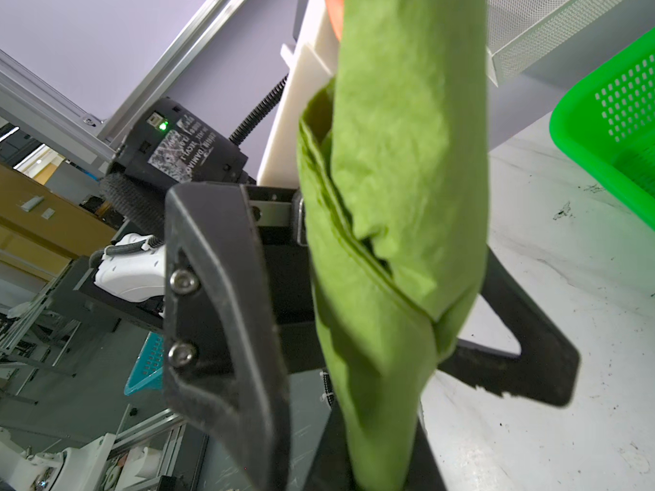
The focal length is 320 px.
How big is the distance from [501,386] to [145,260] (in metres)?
0.358

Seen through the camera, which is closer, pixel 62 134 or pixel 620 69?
pixel 620 69

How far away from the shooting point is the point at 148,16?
1.484 feet

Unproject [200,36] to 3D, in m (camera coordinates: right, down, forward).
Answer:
(-0.167, -0.264, 0.448)

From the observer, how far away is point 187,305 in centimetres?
10.8

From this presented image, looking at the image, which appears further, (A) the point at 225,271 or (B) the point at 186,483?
(B) the point at 186,483

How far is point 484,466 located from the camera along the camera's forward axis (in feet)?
0.995

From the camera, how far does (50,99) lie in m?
0.533

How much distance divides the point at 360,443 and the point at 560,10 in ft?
1.292

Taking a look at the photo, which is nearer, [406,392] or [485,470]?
[406,392]

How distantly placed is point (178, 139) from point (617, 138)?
45.2 cm

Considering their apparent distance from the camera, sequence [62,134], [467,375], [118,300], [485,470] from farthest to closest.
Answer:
1. [62,134]
2. [118,300]
3. [485,470]
4. [467,375]

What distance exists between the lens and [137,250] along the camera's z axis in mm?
377

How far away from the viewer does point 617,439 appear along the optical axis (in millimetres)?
242

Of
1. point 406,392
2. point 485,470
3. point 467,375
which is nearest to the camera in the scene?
point 406,392

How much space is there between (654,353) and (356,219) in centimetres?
34.5

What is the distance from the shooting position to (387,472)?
0.065 metres

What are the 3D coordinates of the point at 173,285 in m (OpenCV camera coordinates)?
(-0.046, 0.011, 0.106)

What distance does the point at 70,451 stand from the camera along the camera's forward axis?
0.811 metres

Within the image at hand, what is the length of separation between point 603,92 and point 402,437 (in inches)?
16.89

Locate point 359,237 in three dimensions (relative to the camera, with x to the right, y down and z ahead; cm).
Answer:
(0.6, -0.2, 6.2)

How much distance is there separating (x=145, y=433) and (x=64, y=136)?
578mm

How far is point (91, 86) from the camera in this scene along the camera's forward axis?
52.6 cm
